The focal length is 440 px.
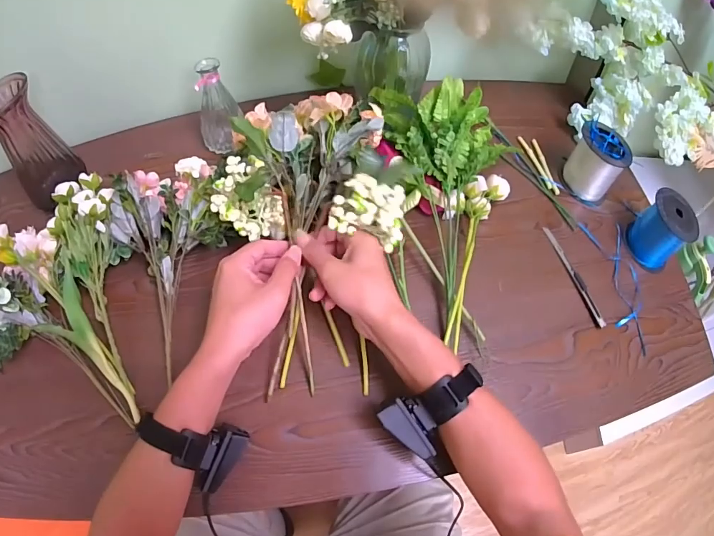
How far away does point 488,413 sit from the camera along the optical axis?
1.203ft

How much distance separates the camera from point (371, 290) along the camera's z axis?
0.404 m

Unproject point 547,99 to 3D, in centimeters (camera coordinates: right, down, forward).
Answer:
(38.1, -33.0, 76.1)

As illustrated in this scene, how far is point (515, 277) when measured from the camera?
21.42 inches

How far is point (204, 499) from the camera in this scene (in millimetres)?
385

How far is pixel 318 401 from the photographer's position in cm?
45.3

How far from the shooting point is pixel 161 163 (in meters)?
0.600

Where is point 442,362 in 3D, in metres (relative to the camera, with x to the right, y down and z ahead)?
(0.079, 0.083, 0.385)

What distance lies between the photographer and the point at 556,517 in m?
0.319

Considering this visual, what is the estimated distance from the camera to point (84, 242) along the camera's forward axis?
0.445 meters

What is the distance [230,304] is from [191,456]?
0.470ft

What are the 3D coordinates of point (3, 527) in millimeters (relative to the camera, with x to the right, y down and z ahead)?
(-757, 563, 600)

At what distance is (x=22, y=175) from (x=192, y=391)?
0.443 m

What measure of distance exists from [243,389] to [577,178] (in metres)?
0.573

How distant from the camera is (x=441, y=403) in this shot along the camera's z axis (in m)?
0.379
